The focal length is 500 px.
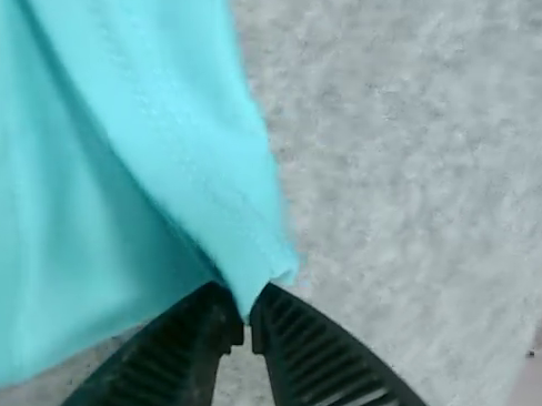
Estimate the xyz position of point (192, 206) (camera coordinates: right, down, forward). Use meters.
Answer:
(-0.019, 0.001, 0.122)

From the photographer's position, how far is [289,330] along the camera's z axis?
109 mm

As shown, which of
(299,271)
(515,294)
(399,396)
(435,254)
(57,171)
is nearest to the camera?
(399,396)

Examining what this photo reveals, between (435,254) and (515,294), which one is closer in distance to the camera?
(435,254)

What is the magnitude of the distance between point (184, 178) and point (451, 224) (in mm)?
119

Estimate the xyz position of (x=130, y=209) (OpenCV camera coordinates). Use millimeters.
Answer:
(-33, 1, 120)

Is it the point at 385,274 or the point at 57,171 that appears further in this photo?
the point at 385,274

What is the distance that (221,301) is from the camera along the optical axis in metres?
0.120

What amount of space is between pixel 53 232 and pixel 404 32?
0.111m

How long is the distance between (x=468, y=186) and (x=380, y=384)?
12.2cm

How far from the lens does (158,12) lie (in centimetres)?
11.2

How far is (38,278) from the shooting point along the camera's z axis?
0.113 metres

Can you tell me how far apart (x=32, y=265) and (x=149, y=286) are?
1.08 inches

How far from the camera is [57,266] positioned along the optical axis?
11.5 cm

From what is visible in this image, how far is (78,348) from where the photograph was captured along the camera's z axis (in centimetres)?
12.1

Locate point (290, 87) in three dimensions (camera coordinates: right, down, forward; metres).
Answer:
(0.005, -0.031, 0.138)

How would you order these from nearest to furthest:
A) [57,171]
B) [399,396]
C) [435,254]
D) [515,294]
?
[399,396], [57,171], [435,254], [515,294]

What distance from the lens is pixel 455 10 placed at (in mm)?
158

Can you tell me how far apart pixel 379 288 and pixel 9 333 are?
0.124 meters

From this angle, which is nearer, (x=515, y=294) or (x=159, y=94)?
(x=159, y=94)

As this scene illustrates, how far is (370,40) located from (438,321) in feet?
0.416

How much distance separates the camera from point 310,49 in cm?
13.7

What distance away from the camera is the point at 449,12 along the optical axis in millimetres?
157
